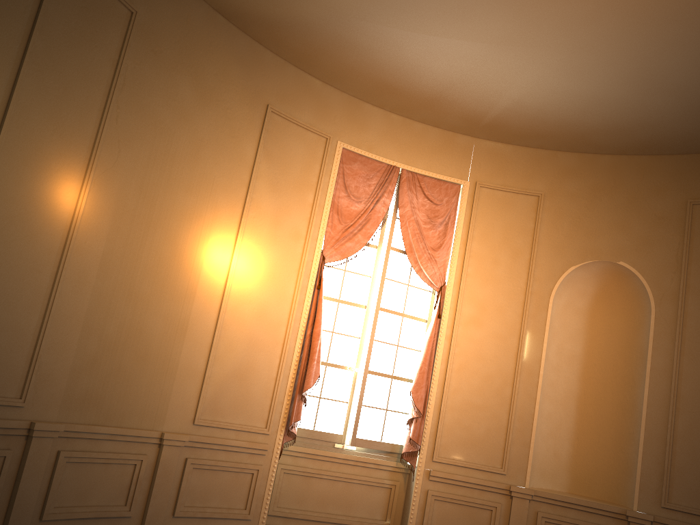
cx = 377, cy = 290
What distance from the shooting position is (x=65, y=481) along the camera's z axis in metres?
4.08

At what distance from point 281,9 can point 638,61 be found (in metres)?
2.79

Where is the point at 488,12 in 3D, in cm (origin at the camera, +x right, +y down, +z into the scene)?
(80, -201, 439)

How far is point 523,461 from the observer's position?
18.6 feet

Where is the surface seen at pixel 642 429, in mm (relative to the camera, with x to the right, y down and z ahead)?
(2370, 1248, 5438)

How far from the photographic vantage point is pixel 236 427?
5.07 meters

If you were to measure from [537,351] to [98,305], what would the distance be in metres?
3.89

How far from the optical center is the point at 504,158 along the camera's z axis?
6294mm

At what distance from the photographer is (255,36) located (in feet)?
17.2

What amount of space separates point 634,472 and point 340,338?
2960mm

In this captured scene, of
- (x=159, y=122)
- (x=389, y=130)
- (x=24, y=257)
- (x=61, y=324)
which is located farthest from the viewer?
(x=389, y=130)

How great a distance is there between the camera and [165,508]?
4.63 m

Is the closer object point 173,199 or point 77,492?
point 77,492

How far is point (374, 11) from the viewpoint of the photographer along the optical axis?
4609 millimetres

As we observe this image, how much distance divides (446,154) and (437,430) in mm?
2768

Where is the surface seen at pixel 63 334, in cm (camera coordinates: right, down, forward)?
(-207, 29, 400)

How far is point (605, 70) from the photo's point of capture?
4.81m

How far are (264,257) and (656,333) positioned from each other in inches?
143

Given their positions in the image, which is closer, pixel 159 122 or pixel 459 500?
pixel 159 122

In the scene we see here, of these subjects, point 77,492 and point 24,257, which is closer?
point 24,257

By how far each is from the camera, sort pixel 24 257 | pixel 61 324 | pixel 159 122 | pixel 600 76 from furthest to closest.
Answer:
pixel 600 76 > pixel 159 122 > pixel 61 324 > pixel 24 257

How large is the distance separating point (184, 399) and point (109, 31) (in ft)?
8.94

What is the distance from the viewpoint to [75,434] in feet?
13.5
